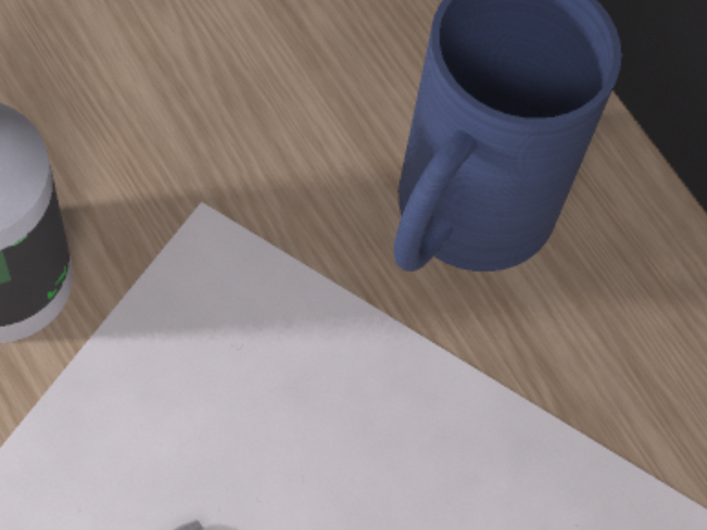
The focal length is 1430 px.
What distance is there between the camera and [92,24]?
644 mm

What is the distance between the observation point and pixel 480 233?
574mm

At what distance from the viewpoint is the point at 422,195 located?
1.683ft

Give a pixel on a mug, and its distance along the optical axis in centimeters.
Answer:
[502,160], 52.4 centimeters

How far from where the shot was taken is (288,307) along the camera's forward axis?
1.926 ft

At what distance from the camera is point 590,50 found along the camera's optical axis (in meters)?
0.54

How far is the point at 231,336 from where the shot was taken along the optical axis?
57.9 centimetres

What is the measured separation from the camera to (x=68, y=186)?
606 mm

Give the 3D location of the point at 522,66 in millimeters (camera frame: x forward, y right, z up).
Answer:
(583, 69, 81)

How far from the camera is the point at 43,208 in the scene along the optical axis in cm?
51.3
